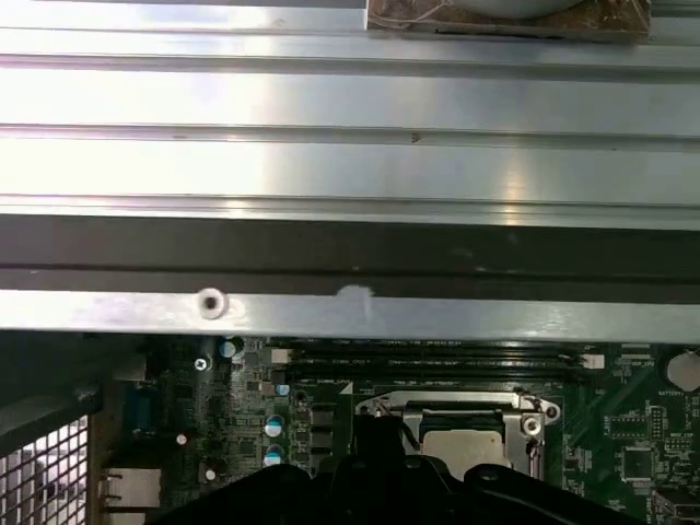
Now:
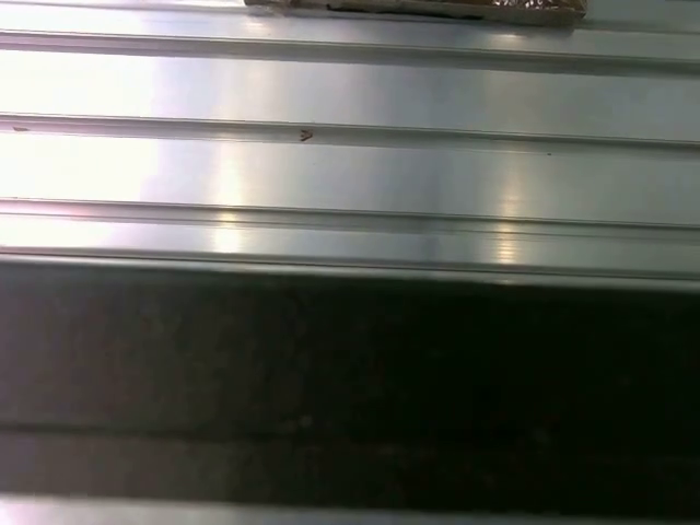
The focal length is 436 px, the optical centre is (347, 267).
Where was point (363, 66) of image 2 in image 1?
[464, 79]
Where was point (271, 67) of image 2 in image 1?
[388, 81]
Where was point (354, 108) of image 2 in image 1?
[457, 115]
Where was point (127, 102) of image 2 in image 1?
[269, 112]
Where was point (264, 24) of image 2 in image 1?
[381, 45]
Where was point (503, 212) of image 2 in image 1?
[580, 200]
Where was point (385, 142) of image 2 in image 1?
[482, 143]
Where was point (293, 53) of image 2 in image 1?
[406, 69]
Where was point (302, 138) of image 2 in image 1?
[413, 140]
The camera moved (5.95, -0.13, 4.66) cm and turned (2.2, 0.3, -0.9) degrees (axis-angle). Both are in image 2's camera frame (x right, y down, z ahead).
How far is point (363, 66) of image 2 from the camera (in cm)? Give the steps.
Match in image 1: (464, 79)
Lens distortion: small
Without the rotation = (464, 79) rotated by (-2.2, -0.3, 0.9) degrees = (463, 101)
Shift in x = 463 - 363 = 100 px
Pixels from centre = 463 - 347 = 116 px
Depth = (focal length × move right - pixels from centre × move ahead) / shift = (436 × 5.95 - 116 × 4.66) / 100 = (2594.2 - 540.56) / 100 = 2053.64 / 100 = 20.5 cm
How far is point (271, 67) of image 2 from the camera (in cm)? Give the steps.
Match in image 1: (388, 81)
Lens distortion: small
Without the rotation = (388, 81) rotated by (-2.2, -0.3, 0.9) degrees = (388, 101)
Shift in x = 388 - 271 = 117 px
Pixels from centre = 388 - 347 = 41 px
Depth = (focal length × move right - pixels from centre × move ahead) / shift = (436 × 5.95 - 41 × 4.66) / 117 = (2594.2 - 191.06) / 117 = 2403.14 / 117 = 20.5 cm
